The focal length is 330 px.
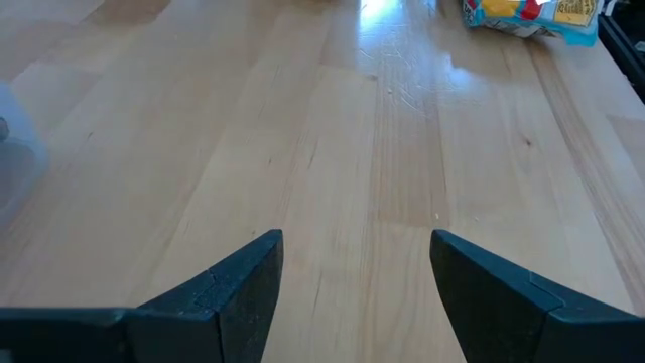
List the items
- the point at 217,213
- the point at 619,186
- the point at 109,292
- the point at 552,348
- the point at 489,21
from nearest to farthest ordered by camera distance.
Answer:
the point at 552,348 → the point at 109,292 → the point at 217,213 → the point at 619,186 → the point at 489,21

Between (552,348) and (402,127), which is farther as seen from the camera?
(402,127)

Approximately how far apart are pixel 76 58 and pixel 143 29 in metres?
0.055

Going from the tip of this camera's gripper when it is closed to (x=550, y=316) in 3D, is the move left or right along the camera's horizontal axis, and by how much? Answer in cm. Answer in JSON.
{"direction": "right", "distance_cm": 2.9}

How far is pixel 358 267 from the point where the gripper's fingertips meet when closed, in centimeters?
5.7

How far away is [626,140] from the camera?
244 millimetres

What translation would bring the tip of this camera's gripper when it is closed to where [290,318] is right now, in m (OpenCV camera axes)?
(-0.025, 0.040, 0.034)

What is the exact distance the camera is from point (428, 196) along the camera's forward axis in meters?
0.193

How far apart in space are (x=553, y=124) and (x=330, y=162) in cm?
18.1

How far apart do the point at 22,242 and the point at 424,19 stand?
1.146 feet

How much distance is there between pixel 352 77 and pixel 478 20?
145 mm

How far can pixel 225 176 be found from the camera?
18.4cm

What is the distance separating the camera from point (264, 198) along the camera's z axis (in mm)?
179

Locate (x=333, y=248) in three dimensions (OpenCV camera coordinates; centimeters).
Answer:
(0.4, 3.2, 16.6)

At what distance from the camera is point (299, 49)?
26.5 cm

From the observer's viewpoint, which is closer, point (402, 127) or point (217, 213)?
point (217, 213)

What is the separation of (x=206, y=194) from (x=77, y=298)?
0.071 m

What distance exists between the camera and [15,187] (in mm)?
164

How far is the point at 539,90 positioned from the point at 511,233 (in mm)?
158

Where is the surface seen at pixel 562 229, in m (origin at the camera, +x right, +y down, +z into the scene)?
(0.139, 0.026, 0.189)

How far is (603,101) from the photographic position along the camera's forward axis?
0.272 metres

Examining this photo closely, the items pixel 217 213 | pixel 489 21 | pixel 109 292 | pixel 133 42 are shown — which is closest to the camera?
pixel 109 292

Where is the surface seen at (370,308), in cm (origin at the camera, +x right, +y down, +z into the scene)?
(2.1, 5.7, 15.0)

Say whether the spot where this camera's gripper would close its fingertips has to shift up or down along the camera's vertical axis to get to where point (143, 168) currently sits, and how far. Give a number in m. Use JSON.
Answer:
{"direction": "up", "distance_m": 0.028}

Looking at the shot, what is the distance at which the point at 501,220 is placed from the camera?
188 millimetres

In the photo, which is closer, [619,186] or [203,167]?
[203,167]

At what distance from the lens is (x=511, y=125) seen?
0.786ft
